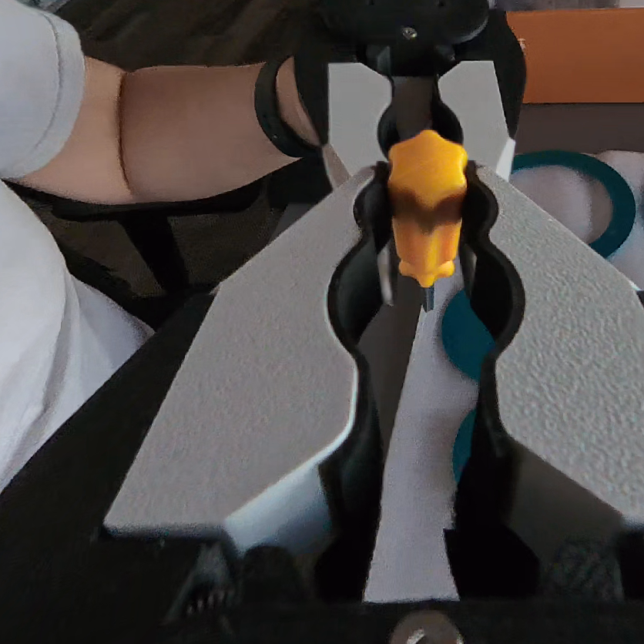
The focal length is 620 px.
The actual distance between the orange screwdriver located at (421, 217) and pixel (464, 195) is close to 1.0 centimetres.
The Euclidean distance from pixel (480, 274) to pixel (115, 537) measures 6.5 centimetres.
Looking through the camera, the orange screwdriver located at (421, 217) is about 12.7 centimetres away.
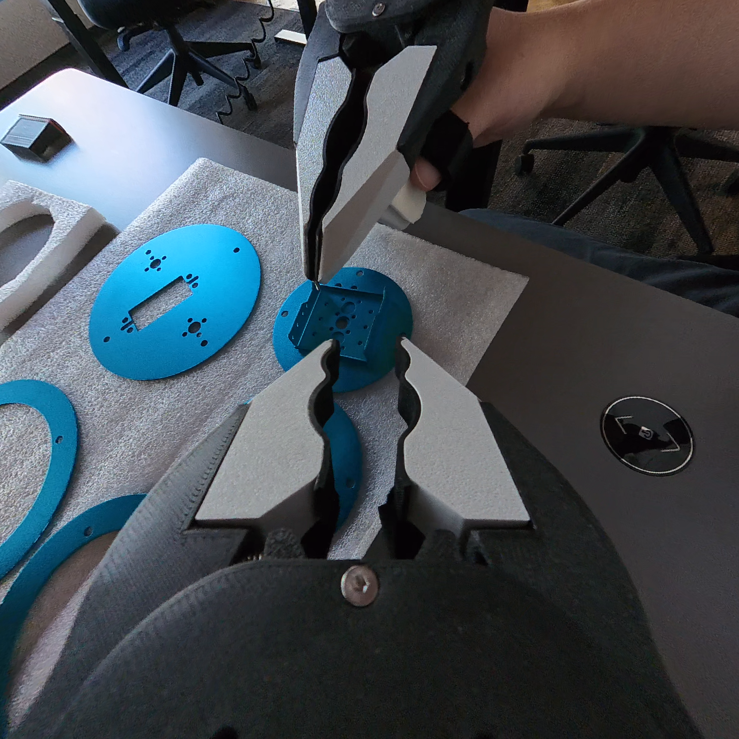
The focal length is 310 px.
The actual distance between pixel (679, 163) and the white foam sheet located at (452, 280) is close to 112.4 centimetres.
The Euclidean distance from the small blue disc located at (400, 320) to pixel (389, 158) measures 7.4 centimetres.
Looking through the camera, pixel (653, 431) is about 13.6 centimetres away.
